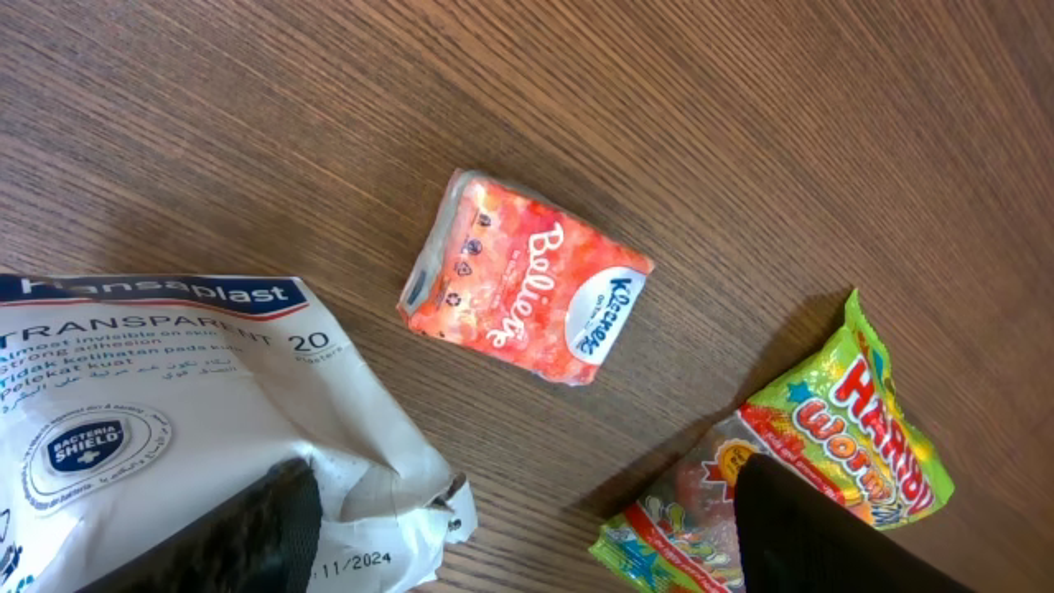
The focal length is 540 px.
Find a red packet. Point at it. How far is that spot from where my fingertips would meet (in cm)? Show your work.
Where the fingertips would meet: at (523, 487), depth: about 9.5 cm
Red packet: at (524, 285), depth: about 17.2 cm
Ahead = object depth - fingertip depth = 17.2 - 9.5 = 7.7 cm
Right of the fingertips: about 0.0 cm
Down from the fingertips: about -3.8 cm
Distance = sqrt(ahead^2 + right^2 + down^2) = sqrt(7.7^2 + 0.0^2 + (-3.8)^2) = 8.6 cm
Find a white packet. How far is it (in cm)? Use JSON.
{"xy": [185, 379], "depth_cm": 10.0}
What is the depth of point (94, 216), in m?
0.16
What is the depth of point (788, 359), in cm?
25.9
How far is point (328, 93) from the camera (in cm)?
16.4
